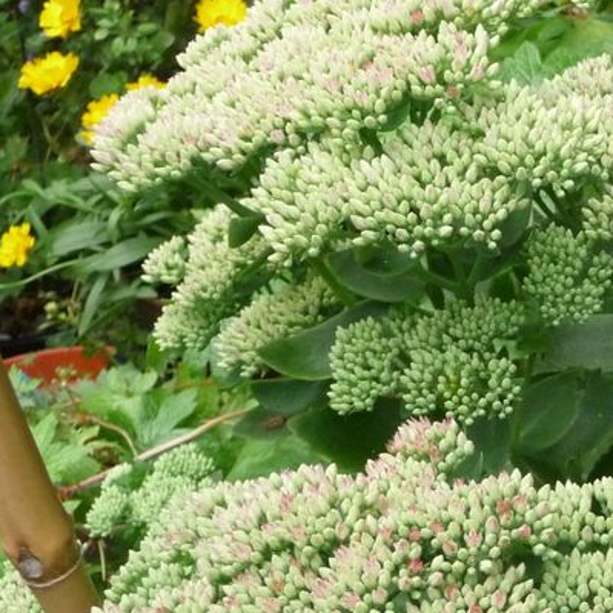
(1) What's the range from the camera to the plant stem @ [154, 450]?
Solution: Approx. 687 mm
